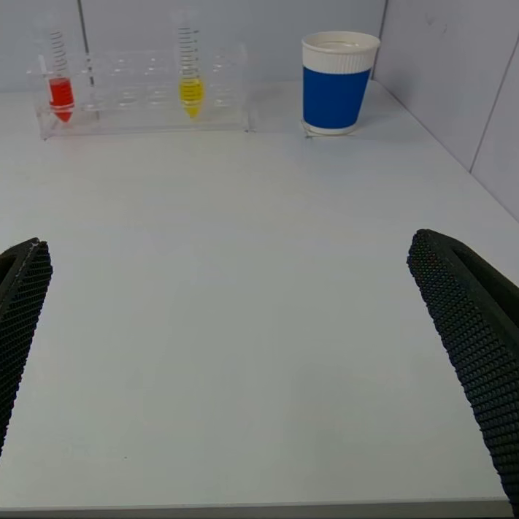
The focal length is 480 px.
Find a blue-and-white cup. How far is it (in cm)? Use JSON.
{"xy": [340, 52], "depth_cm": 45.5}
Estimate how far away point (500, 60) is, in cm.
39.3
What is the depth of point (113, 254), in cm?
36.3
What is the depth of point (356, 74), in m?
0.471
